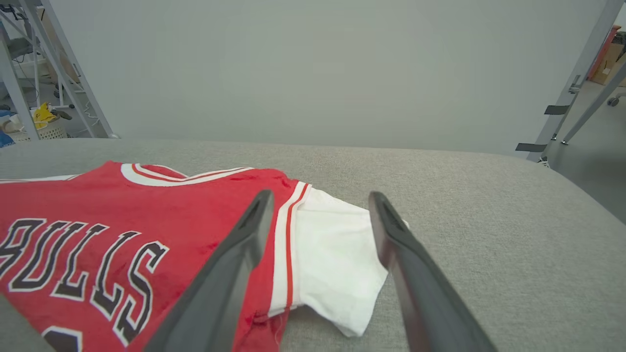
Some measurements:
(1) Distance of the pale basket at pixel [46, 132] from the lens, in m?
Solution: 1.104
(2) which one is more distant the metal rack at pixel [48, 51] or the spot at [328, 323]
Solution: metal rack at pixel [48, 51]
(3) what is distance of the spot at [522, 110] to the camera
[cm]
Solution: 50.3
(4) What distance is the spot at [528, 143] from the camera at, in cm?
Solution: 54.3
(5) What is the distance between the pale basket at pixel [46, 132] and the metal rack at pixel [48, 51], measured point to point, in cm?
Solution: 37.8
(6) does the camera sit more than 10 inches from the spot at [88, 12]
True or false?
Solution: true
